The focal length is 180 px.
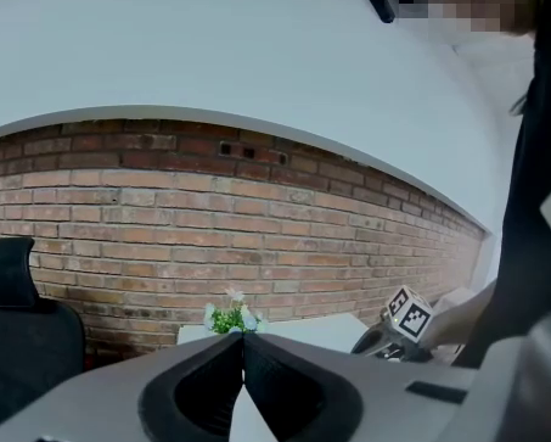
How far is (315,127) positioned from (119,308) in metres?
0.88

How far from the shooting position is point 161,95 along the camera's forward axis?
342 millimetres

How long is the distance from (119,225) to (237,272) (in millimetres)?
430

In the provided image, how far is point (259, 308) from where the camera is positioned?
670 millimetres

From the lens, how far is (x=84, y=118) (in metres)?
0.31

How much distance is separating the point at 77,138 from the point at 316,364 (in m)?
0.77

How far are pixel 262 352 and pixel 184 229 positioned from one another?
0.54 metres

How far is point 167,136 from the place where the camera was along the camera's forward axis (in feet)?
1.57

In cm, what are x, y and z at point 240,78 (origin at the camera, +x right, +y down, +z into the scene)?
(-7.3, -36.8, 41.1)

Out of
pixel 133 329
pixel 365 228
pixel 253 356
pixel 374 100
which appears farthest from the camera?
pixel 365 228

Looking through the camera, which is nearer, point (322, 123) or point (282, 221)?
point (322, 123)

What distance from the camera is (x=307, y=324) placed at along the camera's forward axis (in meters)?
0.73

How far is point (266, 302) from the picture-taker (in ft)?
2.23

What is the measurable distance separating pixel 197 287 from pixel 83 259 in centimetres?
42.1

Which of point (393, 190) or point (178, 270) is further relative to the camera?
point (393, 190)

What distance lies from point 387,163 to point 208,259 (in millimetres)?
728

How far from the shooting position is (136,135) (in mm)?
440

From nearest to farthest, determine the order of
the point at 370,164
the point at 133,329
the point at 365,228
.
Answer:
the point at 133,329, the point at 370,164, the point at 365,228

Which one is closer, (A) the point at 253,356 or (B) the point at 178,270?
(A) the point at 253,356

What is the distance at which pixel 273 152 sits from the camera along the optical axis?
618 mm

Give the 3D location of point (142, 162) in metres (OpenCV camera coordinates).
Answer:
(-0.391, -0.191, 0.458)

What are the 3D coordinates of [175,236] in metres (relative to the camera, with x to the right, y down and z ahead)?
(-0.314, 0.046, 0.522)

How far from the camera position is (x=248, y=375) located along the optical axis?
0.08m
